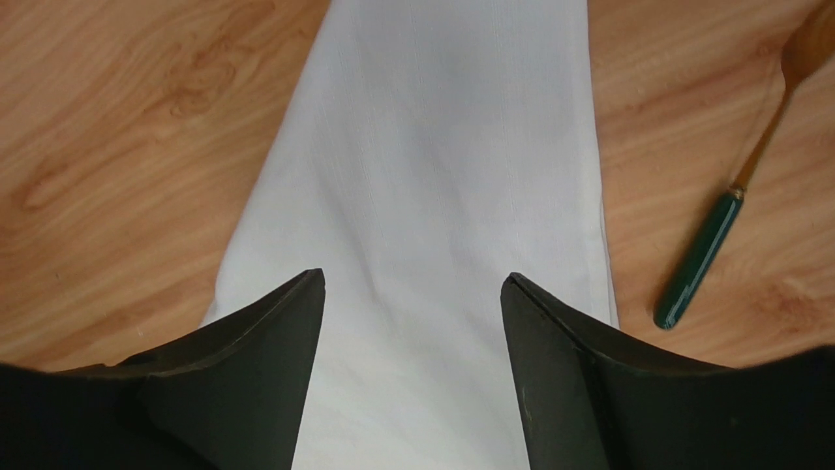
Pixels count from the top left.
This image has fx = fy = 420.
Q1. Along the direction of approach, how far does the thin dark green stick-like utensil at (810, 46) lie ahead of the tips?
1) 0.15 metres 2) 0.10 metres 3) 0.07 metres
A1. 2

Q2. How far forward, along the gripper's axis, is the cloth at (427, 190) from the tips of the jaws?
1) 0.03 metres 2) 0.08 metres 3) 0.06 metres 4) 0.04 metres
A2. 2

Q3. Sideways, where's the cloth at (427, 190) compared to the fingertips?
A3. Right 0.01 metres

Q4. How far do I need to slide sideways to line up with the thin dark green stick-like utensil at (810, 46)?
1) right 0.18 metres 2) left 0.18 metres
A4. 1

